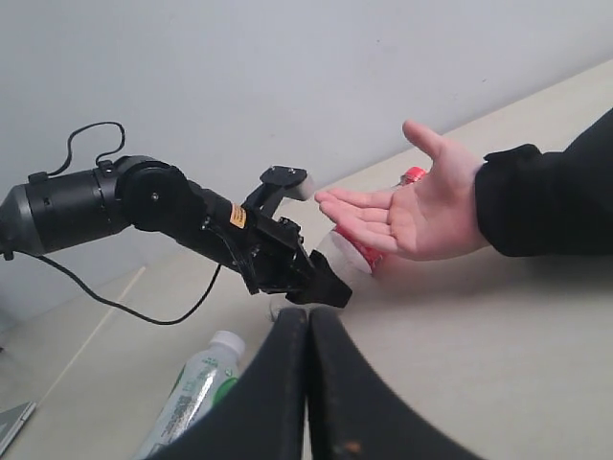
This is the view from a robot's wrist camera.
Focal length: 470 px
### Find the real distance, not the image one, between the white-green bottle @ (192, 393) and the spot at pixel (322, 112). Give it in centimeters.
44.5 cm

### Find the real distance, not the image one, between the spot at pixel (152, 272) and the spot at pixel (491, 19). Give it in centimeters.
81.0 cm

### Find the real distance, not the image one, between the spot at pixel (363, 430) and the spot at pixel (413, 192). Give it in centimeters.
36.4 cm

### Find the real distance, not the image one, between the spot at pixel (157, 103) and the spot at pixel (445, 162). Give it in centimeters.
57.1 cm

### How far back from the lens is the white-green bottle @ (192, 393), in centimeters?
47.6 cm

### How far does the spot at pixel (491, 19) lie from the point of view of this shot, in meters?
0.590 m

